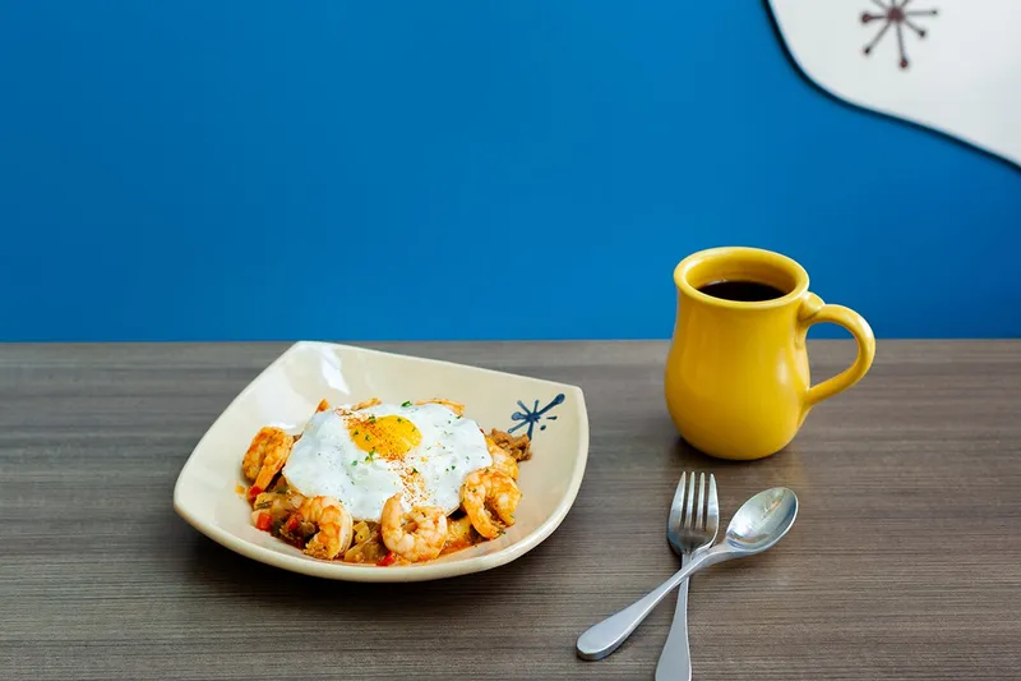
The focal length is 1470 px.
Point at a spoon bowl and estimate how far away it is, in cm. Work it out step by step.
Pixel: (762, 520)
Opposite edges: (730, 547), (794, 493)
Size in pixels = sqrt((794 - 730)**2 + (547 - 493)**2) = 84 px
True size ~ 4.1 cm
Distance from the camera = focal length * true size / size in pixels = 1470 * 4.1 / 84 = 71.7 cm
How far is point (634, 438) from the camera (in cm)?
81.6
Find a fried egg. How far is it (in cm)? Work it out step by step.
Pixel: (388, 456)
Opposite edges: (286, 464), (488, 451)
Size in pixels = sqrt((488 - 286)**2 + (464 - 451)**2) = 202 px
True size ~ 10.1 cm
Distance from the camera = focal length * true size / size in pixels = 1470 * 10.1 / 202 = 73.5 cm
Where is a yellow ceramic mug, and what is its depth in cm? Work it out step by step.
Pixel: (749, 353)
Opposite edges: (731, 458), (767, 251)
Size in pixels = sqrt((767 - 731)**2 + (458 - 251)**2) = 210 px
True size ~ 10.9 cm
Distance from the camera = focal length * true size / size in pixels = 1470 * 10.9 / 210 = 76.3 cm
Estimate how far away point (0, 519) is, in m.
0.747
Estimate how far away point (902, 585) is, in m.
0.690
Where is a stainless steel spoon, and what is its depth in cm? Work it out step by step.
Pixel: (735, 543)
Opposite edges: (580, 656), (797, 497)
Size in pixels = sqrt((797 - 580)**2 + (656 - 497)**2) = 269 px
True size ~ 13.1 cm
Distance from the camera = focal length * true size / size in pixels = 1470 * 13.1 / 269 = 71.6 cm
